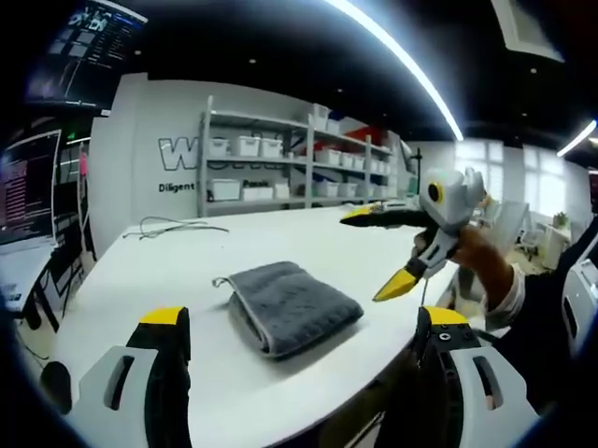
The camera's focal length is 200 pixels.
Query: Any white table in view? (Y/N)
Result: Y
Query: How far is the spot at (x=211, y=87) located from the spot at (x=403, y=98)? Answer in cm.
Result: 341
